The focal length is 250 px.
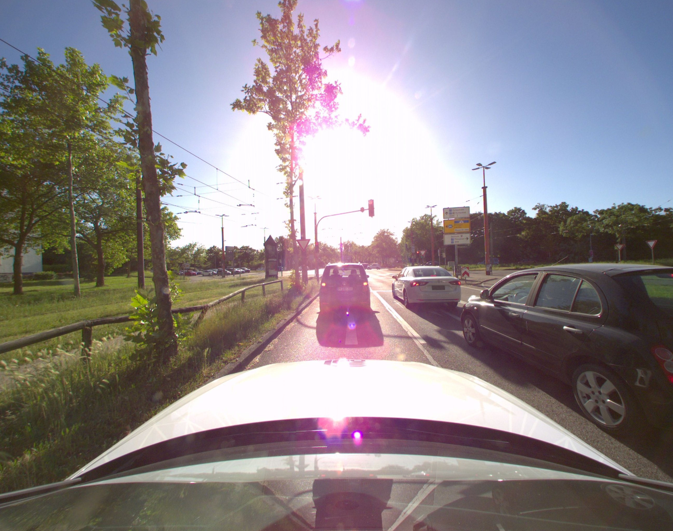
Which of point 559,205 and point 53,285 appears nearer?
point 53,285

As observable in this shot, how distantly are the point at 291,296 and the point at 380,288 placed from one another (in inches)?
282

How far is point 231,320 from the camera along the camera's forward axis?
5.63 meters

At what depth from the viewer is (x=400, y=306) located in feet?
30.0

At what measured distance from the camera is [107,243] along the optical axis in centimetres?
3117

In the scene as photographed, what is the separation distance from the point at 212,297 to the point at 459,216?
65.7 ft

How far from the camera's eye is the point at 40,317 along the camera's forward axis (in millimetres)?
8562

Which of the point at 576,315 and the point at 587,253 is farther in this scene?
the point at 587,253

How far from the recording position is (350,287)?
813cm

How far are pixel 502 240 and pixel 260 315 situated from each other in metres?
67.9

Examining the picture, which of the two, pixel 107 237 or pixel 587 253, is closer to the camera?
pixel 107 237

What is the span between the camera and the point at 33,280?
35760 mm

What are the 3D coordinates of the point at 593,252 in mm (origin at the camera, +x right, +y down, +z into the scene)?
(53436, -2625, 51474)

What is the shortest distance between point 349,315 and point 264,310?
8.12 ft

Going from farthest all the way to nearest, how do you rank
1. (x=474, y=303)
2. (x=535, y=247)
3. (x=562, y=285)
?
(x=535, y=247), (x=474, y=303), (x=562, y=285)

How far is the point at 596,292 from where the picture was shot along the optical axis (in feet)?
8.25

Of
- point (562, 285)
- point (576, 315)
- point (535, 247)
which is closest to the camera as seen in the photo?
point (576, 315)

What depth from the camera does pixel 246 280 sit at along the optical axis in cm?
2843

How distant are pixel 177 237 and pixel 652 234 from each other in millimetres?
84749

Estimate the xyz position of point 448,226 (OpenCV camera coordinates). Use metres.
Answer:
(9.81, -3.38, 22.02)

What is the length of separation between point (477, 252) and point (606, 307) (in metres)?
71.1

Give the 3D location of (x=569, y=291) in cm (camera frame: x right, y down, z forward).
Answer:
(293, 32, 312)

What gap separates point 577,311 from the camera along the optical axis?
8.79ft
